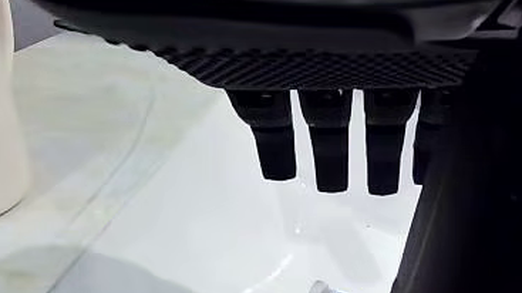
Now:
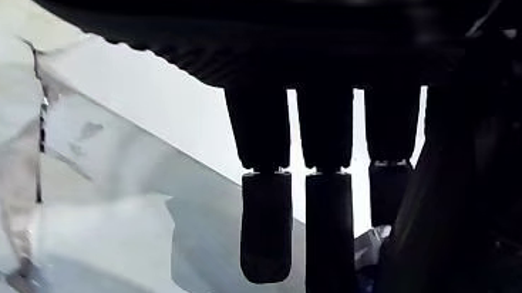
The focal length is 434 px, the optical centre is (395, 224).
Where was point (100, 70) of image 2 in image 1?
out of view
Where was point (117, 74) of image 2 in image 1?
out of view
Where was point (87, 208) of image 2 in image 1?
out of view
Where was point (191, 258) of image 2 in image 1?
out of view
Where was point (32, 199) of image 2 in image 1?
out of view
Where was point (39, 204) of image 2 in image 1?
out of view
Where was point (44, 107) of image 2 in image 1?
out of view
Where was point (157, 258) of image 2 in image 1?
out of view
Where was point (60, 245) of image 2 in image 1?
out of view
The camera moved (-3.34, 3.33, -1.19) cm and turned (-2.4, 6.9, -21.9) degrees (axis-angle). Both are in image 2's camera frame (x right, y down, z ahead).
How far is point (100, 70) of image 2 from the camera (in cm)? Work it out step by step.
Same point in image 1: out of view, so can't triangulate
Estimated depth: about 18.0 cm
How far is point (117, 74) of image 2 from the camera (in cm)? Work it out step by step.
Same point in image 1: out of view, so can't triangulate
Estimated depth: about 18.4 cm
